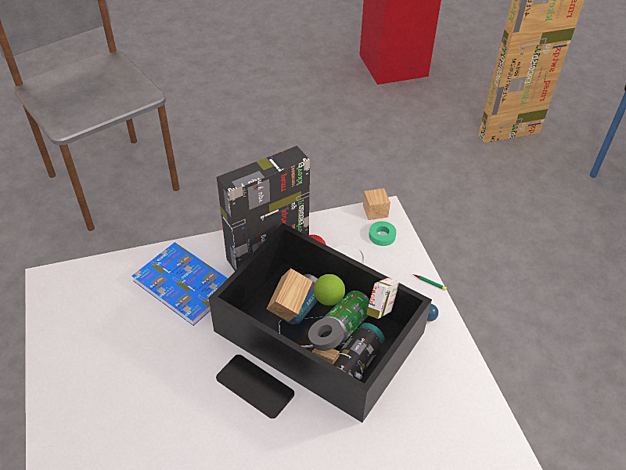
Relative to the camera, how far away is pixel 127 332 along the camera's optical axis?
1.46 meters

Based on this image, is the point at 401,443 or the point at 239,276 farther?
the point at 239,276

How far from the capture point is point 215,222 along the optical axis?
8.771ft

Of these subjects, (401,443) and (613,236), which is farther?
(613,236)

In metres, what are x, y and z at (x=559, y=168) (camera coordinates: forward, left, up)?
(2.926, -1.075, 0.291)

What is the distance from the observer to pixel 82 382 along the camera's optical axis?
1379mm

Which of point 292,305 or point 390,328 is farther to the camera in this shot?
point 390,328

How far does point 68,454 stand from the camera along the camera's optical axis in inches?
50.21

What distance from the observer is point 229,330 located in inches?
55.92

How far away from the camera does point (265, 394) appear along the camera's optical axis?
135.8 centimetres

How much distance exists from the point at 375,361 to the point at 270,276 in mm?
322

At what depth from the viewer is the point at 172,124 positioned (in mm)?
3091

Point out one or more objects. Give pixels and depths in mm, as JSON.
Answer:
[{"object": "book", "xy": [180, 282], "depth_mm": 1535}]

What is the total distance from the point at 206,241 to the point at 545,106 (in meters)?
1.93

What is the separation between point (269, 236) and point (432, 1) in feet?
6.43

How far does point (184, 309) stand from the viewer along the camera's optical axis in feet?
4.87

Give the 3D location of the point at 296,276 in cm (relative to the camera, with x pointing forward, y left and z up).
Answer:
(139.8, 3.3, -8.5)

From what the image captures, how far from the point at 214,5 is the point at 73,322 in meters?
2.78
